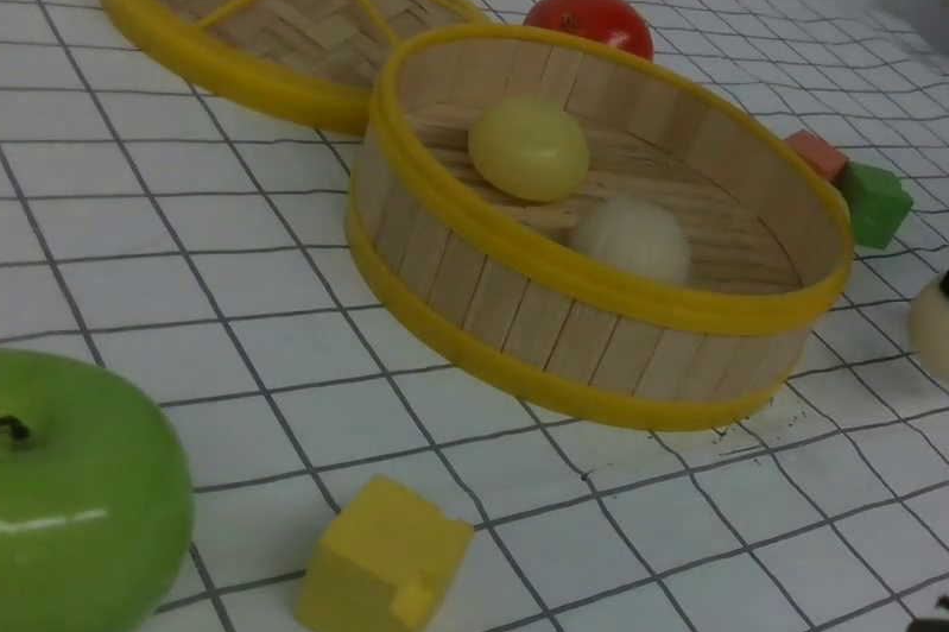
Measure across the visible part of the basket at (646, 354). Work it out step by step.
Actual span: about 19.5 cm
Edge pixels: (363, 145), (816, 318)
Span in the image = sqrt((816 - 363)^2 + (318 - 145)^2) = 485 px
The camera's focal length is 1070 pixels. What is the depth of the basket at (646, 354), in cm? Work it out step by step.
Distance = focal length * actual span / span in the image = 1070 * 19.5 / 485 = 43.0 cm
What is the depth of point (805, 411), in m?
0.483
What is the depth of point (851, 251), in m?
0.474
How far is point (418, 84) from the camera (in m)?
0.480
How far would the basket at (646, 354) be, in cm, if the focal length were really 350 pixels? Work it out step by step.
Distance = focal length * actual span / span in the image = 350 * 19.5 / 485 = 14.1 cm
